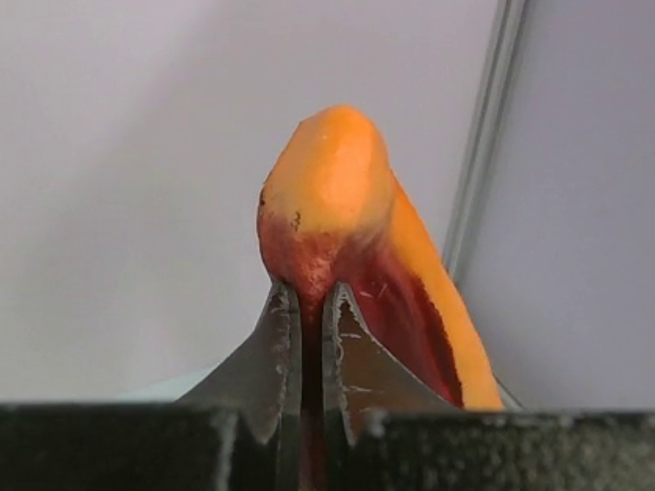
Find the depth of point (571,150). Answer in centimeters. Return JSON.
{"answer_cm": 68}
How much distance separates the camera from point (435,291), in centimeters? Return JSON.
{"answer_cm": 17}
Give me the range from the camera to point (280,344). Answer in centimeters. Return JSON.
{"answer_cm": 10}
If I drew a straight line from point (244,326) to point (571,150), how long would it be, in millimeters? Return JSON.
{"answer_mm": 460}
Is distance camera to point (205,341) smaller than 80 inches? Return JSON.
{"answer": true}
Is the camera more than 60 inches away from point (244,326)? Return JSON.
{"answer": false}
